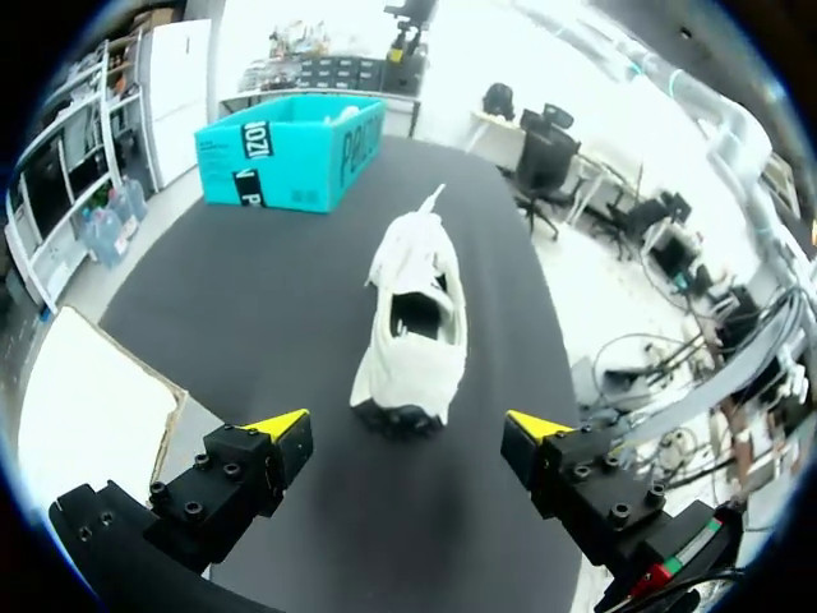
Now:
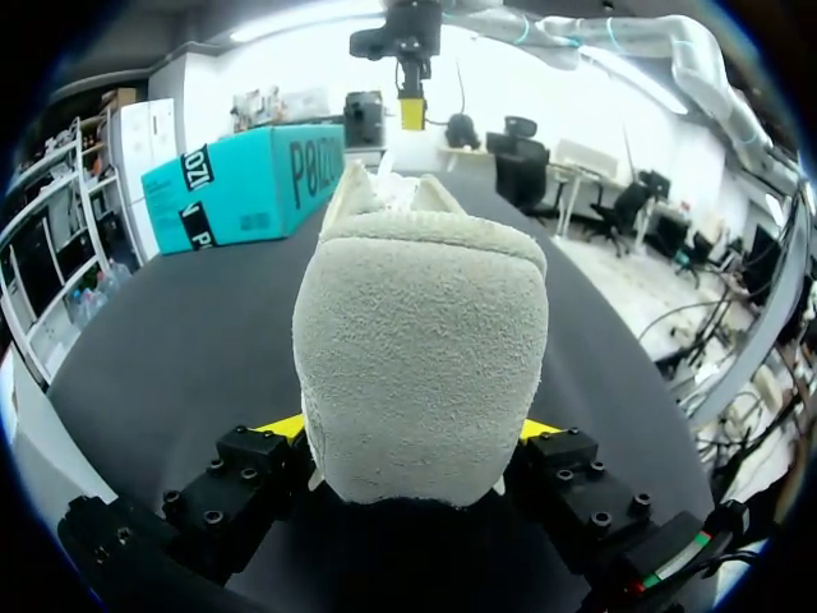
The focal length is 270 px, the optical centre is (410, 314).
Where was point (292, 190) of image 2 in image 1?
[340, 173]
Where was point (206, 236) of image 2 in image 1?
[256, 198]
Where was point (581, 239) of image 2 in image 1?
[588, 232]
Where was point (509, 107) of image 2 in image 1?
[551, 94]
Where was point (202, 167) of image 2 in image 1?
[262, 142]
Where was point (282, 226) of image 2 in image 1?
[329, 204]
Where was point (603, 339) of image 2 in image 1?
[538, 351]
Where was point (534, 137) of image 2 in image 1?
[567, 130]
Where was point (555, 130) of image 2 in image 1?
[594, 127]
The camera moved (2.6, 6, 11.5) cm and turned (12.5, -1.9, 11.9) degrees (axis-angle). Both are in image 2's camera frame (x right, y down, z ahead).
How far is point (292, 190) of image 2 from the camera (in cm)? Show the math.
Match in image 1: (340, 173)
Lens distortion: too large to triangulate
Depth by eye ≈ 33.4 cm
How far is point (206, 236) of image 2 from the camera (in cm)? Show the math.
Match in image 1: (256, 198)
Lens distortion: too large to triangulate
Depth by eye ≈ 31.3 cm
